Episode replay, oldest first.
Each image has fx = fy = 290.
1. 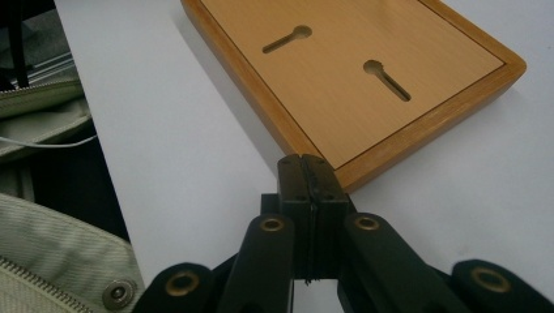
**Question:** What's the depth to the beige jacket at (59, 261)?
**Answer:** 17.0 cm

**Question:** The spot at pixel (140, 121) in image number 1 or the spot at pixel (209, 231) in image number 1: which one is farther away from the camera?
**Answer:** the spot at pixel (140, 121) in image number 1

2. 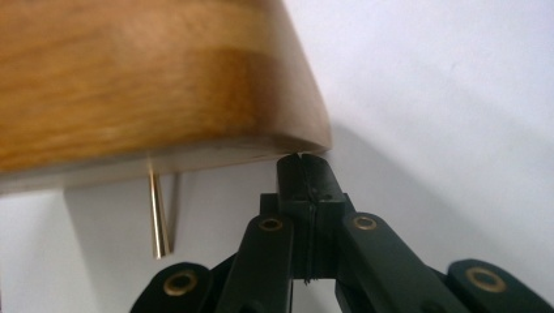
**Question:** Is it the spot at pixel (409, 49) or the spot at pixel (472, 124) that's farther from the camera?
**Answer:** the spot at pixel (409, 49)

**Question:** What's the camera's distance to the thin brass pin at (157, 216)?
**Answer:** 15.3 cm

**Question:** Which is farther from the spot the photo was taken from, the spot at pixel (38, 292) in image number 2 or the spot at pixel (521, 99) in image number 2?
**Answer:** the spot at pixel (38, 292) in image number 2

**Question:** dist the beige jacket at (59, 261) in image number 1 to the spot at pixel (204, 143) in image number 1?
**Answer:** 11.6 cm

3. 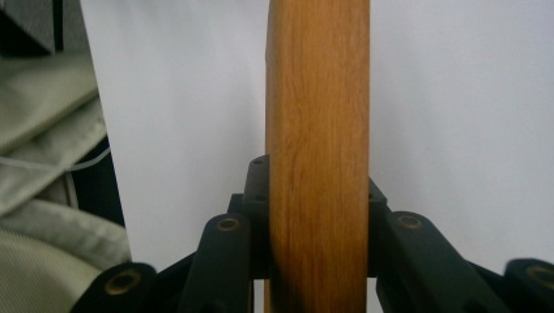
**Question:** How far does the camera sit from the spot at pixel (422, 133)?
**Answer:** 24.2 cm

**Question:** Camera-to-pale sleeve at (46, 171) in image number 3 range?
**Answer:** 26.1 cm

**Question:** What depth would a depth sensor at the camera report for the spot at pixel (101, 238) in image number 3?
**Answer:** 28.5 cm

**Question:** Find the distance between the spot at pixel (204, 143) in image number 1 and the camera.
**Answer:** 15.7 cm

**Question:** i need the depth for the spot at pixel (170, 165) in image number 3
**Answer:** 25.1 cm

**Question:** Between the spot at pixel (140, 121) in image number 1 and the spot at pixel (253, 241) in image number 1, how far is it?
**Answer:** 13.3 cm

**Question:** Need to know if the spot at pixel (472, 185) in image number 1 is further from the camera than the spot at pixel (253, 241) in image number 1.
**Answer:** yes

